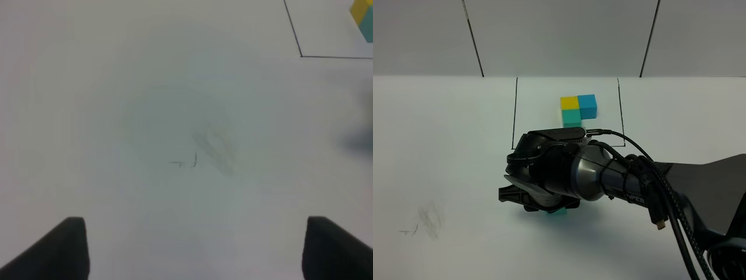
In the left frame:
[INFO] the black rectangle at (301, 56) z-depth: 0.503 meters
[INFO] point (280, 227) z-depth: 0.362 meters
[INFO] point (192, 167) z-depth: 0.395 meters
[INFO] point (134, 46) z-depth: 0.498 meters
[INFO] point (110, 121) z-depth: 0.425 meters
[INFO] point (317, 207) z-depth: 0.376 meters
